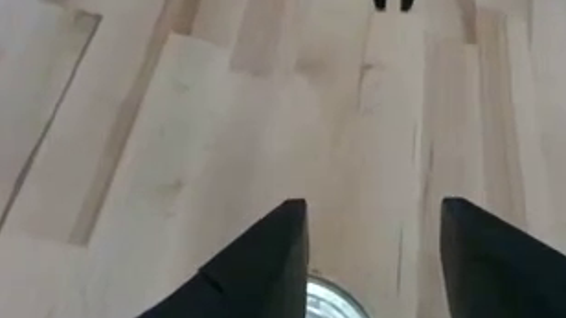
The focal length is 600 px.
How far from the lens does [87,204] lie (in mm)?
326

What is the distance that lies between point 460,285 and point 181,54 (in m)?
0.32

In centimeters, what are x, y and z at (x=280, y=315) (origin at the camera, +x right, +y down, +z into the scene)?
(0.0, 1.9, 7.5)

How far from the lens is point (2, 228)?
12.28 inches

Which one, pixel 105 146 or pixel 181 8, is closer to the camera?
pixel 105 146

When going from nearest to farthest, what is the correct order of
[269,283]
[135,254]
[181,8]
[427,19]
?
[269,283], [135,254], [181,8], [427,19]

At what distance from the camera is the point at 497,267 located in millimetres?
80

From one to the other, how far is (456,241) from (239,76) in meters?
0.30

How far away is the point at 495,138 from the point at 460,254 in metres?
0.33

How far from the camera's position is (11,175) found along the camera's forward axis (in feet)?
1.07

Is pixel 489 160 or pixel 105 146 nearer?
pixel 105 146

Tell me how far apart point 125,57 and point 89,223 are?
113mm

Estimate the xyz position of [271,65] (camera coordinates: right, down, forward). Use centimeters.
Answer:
(-0.8, -6.3, 39.7)

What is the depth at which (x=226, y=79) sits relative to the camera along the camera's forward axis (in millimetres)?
384

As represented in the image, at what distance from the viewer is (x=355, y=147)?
37.5cm

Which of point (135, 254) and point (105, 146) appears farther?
point (105, 146)

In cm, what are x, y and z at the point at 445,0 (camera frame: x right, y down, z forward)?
(13.1, -12.7, 46.4)

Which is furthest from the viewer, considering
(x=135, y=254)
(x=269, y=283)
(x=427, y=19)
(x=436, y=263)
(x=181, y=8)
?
(x=427, y=19)

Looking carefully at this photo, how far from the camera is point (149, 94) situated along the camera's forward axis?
1.207 feet

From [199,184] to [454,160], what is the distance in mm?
165

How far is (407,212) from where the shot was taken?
35.7cm

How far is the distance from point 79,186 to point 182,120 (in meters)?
0.07

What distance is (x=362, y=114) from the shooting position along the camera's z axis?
0.39 metres
